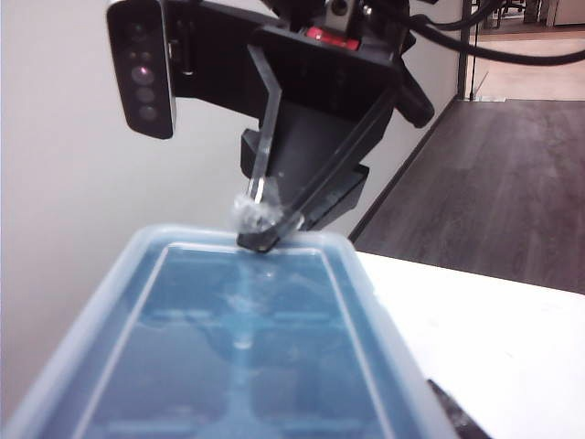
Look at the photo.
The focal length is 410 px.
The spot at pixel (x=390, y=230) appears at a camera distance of 72.7 inches.
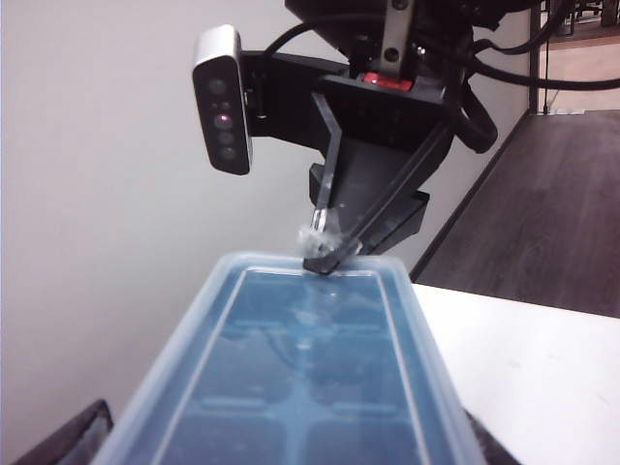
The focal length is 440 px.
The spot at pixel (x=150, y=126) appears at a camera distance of 26.9 inches.
